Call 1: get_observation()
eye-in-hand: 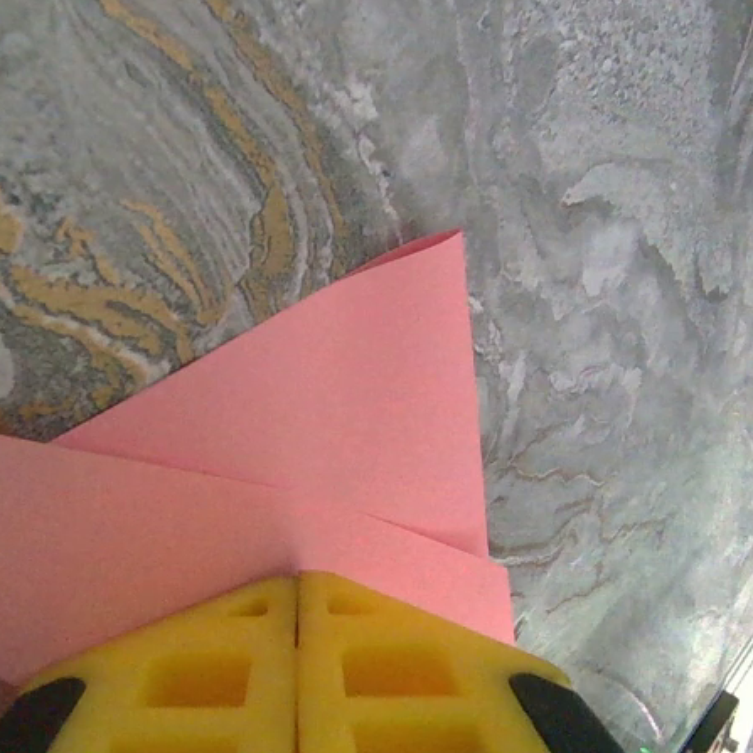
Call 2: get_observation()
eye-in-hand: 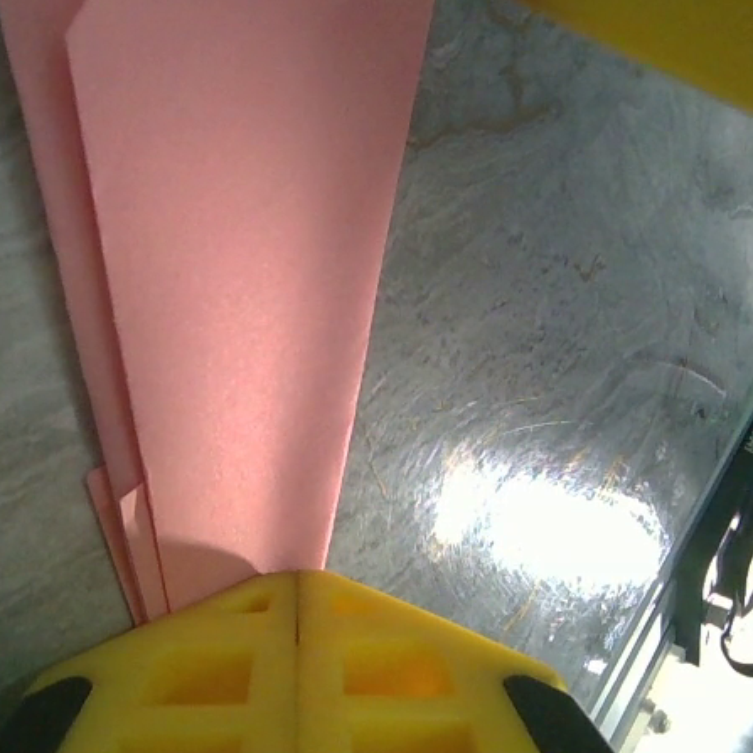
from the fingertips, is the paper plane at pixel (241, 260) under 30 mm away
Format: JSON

{"answer": false}

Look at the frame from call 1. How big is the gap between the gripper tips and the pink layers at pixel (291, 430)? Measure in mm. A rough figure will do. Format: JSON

{"answer_mm": 29}

